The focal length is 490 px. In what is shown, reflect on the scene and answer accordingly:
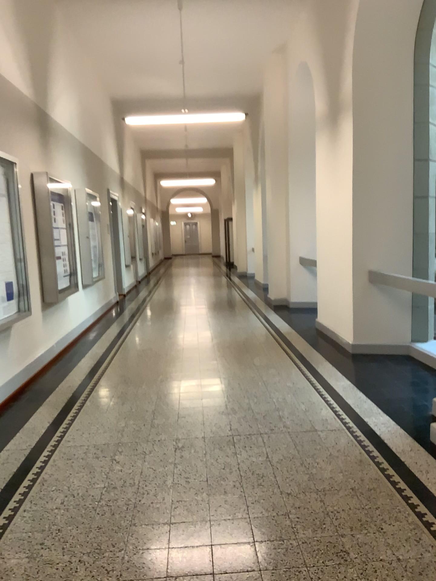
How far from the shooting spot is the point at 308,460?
302cm

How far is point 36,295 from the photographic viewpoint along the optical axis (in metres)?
4.88

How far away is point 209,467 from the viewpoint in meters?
2.98

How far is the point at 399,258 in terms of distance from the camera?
4797 mm

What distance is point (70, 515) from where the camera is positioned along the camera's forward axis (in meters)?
2.53

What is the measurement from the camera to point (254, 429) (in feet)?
11.6

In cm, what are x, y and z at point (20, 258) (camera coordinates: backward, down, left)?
(-460, -28, 188)

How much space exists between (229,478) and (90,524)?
2.66 ft

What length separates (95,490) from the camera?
2766 millimetres

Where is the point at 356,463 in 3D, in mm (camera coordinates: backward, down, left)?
(-2959, 1060, -837)

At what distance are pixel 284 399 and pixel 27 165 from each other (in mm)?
3262

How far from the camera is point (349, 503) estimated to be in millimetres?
2527

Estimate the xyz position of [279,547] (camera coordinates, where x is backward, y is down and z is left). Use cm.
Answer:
(-222, 118, -28)

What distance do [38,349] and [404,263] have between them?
3752mm

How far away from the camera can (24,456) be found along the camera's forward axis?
3217 mm

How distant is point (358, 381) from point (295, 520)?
2.24m

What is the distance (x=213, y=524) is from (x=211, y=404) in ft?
5.49

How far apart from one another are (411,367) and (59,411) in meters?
3.28
